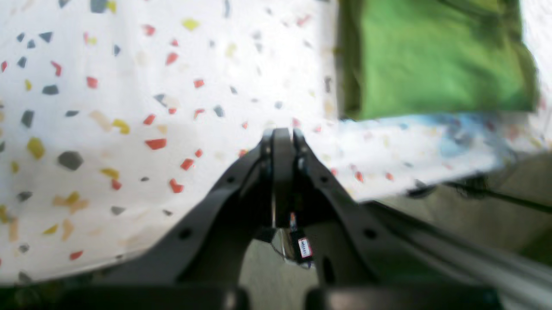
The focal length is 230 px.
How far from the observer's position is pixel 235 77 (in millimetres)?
191

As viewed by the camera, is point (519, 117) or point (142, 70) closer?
point (142, 70)

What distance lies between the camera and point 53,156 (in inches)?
6.56

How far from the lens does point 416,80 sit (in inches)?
8.39

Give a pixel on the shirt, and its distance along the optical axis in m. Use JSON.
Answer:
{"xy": [431, 60], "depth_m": 0.215}

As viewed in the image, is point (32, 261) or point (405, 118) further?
point (405, 118)

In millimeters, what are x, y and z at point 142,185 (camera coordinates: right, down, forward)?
(-106, 22, 181)

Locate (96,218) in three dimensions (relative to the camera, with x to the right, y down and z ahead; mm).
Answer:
(-137, 45, 173)

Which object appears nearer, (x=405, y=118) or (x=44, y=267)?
(x=44, y=267)

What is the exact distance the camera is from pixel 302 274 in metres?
1.049

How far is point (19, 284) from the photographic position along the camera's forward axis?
15.6 cm

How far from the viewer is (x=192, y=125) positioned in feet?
0.610

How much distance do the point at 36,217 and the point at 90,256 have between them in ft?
0.156

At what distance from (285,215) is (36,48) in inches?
8.23

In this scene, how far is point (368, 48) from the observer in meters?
0.202

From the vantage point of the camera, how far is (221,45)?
0.611 ft

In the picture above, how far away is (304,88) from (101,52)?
0.156m

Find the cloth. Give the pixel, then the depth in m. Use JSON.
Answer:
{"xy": [129, 107], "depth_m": 0.175}

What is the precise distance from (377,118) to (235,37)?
143 millimetres
